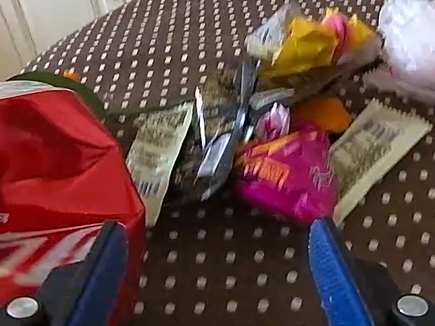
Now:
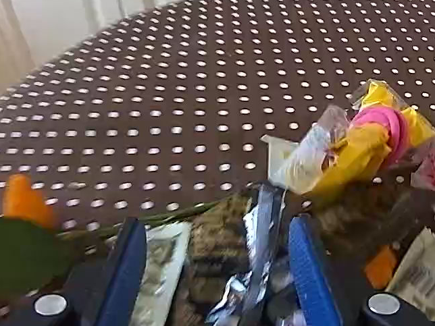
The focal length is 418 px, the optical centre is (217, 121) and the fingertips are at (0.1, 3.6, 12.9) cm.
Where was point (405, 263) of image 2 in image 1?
[359, 121]
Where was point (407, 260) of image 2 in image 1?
[360, 120]
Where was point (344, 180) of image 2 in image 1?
[305, 59]
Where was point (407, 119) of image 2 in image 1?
[350, 23]
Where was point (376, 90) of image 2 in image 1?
[330, 14]
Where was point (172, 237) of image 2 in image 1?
[182, 110]
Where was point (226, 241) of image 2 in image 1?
[221, 93]
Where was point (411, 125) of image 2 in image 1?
[353, 26]
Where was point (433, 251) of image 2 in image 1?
[380, 113]
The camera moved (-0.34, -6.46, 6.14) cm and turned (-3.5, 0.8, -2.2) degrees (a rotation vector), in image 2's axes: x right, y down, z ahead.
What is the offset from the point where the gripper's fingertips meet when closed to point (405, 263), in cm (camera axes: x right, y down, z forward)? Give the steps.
Match in image 1: (359, 121)
Lens distortion: too large to triangulate
Depth ≈ 14.3 cm
Right of the camera ≈ 7.3 cm
Down from the camera ≈ 5.5 cm
From the fingertips = (right, down, depth) − fingertips = (7.3, 5.5, 14.3) − (0.1, 3.6, 12.9) = (7.2, 1.9, 1.4) cm
Between the fingers? no
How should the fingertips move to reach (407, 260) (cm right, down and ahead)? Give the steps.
Match in image 1: (360, 120)
Lens distortion: too large to triangulate
Depth ≈ 14.4 cm
Right of the camera ≈ 7.4 cm
Down from the camera ≈ 5.4 cm
From the fingertips = (right, down, depth) − fingertips = (7.4, 5.4, 14.4) − (0.1, 3.6, 12.9) = (7.3, 1.8, 1.5) cm
Between the fingers? no
